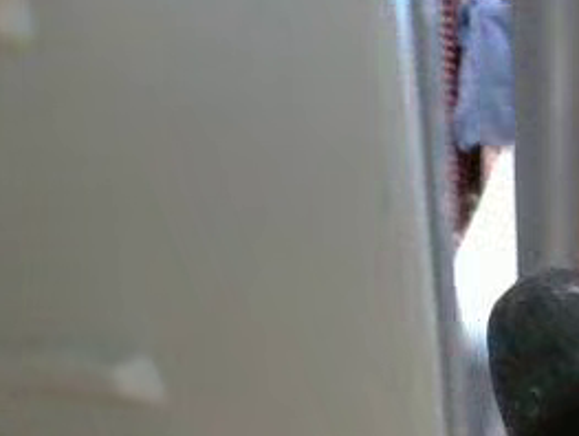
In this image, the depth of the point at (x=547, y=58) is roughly 7.9 inches.
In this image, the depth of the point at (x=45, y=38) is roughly 8.8 inches.
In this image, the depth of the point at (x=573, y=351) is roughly 3.4 inches.
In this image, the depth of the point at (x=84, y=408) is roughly 11.8 inches.
